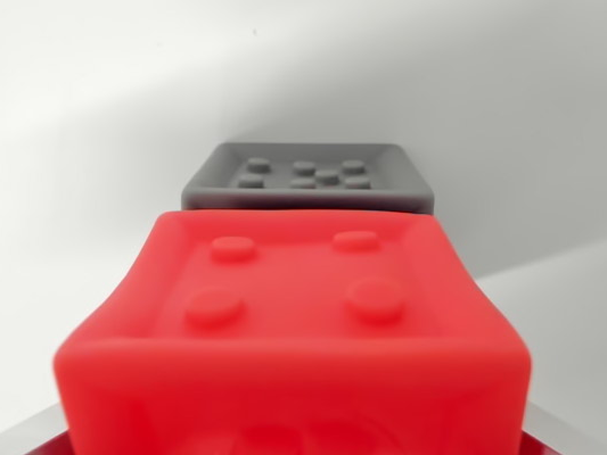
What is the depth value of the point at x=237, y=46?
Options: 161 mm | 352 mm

161 mm

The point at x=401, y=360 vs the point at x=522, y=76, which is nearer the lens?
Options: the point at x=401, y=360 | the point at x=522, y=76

the point at x=401, y=360

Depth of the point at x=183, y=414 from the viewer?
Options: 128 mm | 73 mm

73 mm

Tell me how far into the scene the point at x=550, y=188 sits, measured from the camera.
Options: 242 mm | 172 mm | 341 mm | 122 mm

172 mm

